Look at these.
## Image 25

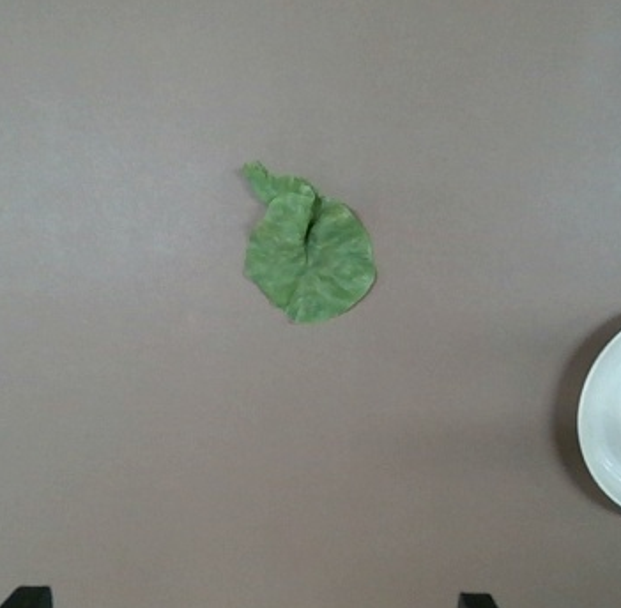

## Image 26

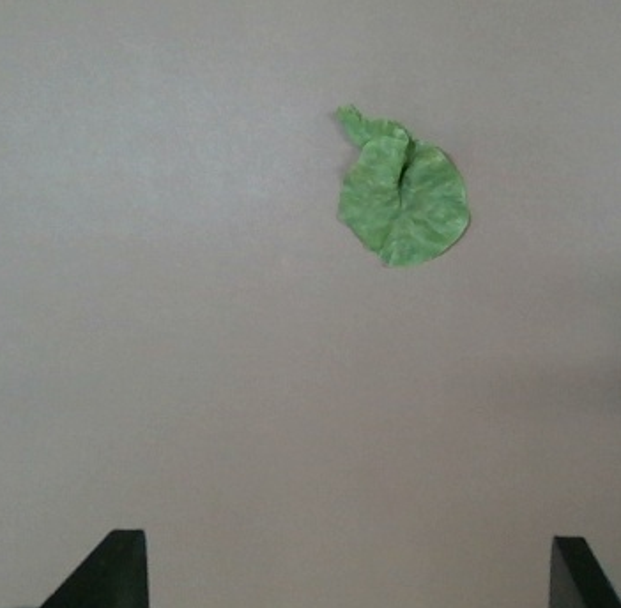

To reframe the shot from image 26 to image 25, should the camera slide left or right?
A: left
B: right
B
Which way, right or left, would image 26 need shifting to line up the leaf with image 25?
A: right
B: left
B
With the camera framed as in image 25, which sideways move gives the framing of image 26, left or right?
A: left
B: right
A
